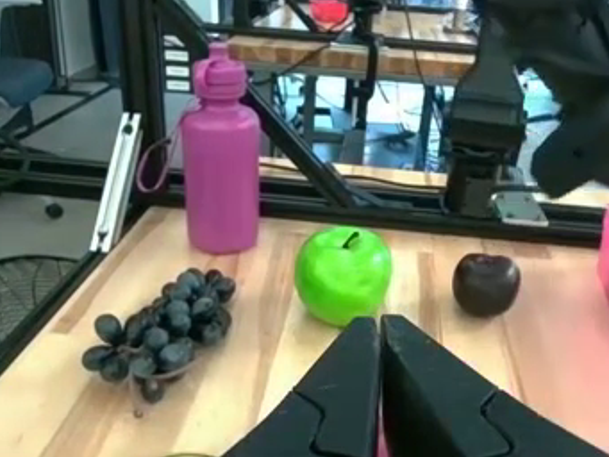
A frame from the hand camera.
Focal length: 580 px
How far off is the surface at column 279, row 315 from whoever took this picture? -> Somewhere near 0.496 m.
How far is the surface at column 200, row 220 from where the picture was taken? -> Around 0.568 m.
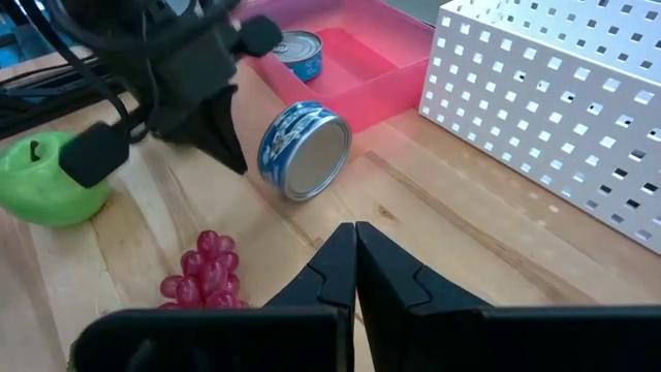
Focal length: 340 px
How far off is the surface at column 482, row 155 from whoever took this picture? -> Somewhere near 0.349 m.
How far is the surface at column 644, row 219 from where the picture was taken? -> Around 0.261 m.
